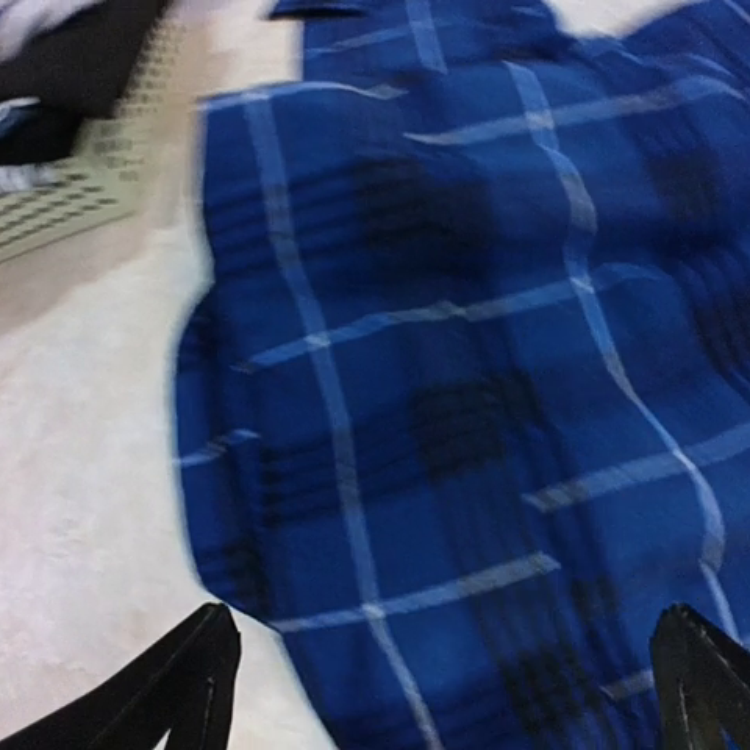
> Along the approach direction, how far is the plaid cloth seen at x=563, y=347 past the fingertips? Round it. Spell it out.
fifteen centimetres
> In the left-right direction, how far is the plaid cloth seen at x=563, y=347 from the fingers? Round it. Spell it out.
five centimetres right
